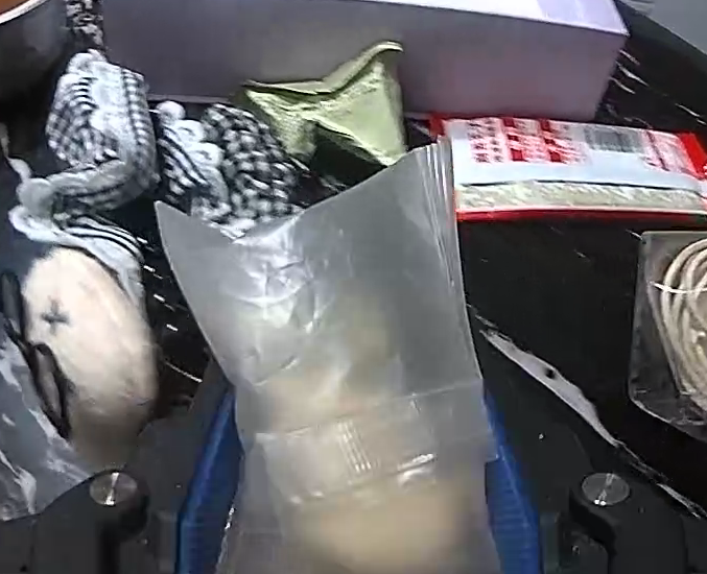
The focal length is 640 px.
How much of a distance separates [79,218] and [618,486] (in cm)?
15.6

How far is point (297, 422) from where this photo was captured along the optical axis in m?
0.10

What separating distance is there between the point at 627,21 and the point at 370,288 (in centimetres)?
34.2

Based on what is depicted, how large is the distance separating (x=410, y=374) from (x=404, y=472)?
0.055 feet

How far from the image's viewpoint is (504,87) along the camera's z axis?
10.19 inches

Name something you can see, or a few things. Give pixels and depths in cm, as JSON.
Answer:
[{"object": "frosted zip bag", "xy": [342, 381], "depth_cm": 9.8}]

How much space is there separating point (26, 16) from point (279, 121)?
4.61 inches

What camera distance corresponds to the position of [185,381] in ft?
0.64

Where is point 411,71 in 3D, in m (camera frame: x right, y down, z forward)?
(0.024, -0.089, 0.253)

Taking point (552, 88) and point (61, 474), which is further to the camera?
point (552, 88)

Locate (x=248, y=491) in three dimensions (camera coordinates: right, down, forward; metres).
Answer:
(-0.017, 0.034, 0.102)

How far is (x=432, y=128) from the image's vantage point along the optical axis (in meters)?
0.27

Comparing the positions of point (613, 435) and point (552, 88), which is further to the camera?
point (552, 88)

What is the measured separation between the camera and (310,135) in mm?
237

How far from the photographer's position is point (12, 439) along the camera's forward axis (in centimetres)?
17.9

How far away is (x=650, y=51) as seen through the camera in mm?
333

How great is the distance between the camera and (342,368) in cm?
9.8

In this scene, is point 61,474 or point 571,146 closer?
point 61,474
